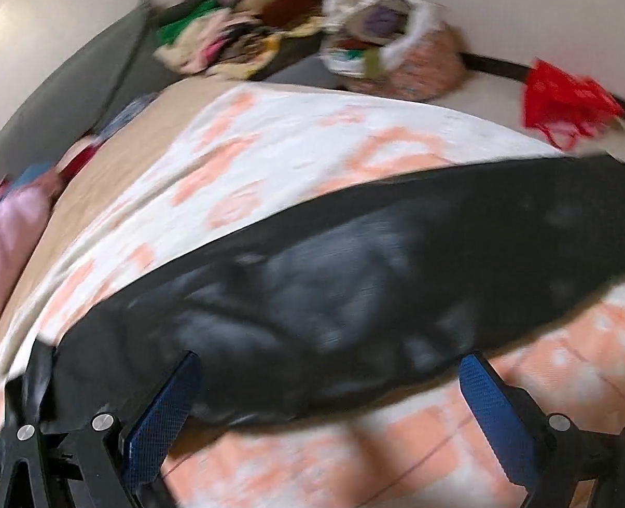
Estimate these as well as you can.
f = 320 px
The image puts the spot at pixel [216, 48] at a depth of 119.8 centimeters.
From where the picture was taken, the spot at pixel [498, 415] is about 7.2 centimeters away.
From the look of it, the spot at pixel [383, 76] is 113.3 centimeters from the camera.
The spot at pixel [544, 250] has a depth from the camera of 11.7 centimeters.
